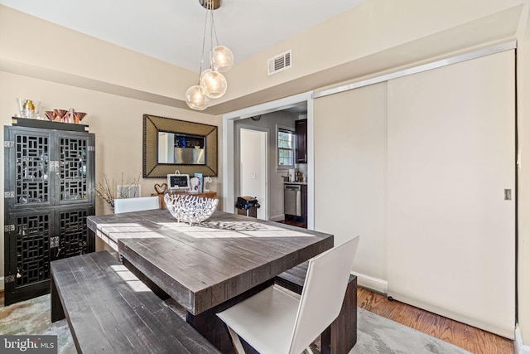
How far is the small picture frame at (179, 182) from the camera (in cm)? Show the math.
Opposite edges: (167, 181), (189, 181)
True span ≈ 34.0 cm
Apparent span = 189 - 167 = 22 px
Focal length ≈ 240 px
Depth = focal length × true span / apparent span = 240 × 34.0 / 22 = 370.9 cm
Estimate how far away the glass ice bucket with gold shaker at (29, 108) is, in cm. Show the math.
Opposite edges: (17, 104), (40, 104)
True span ≈ 22.8 cm
Apparent span = 40 - 17 = 23 px
Depth = focal length × true span / apparent span = 240 × 22.8 / 23 = 237.9 cm
